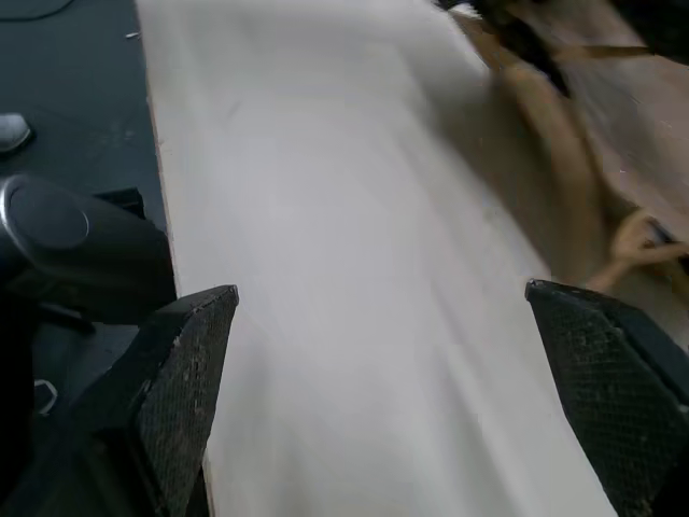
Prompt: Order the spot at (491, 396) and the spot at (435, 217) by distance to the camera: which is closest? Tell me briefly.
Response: Should be the spot at (491, 396).

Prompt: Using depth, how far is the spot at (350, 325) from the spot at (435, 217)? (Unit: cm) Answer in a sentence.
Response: They're about 8.1 cm apart.

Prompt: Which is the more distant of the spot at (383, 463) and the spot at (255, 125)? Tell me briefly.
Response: the spot at (255, 125)

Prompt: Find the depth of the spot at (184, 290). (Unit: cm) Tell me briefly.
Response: Depth: 19.1 cm.

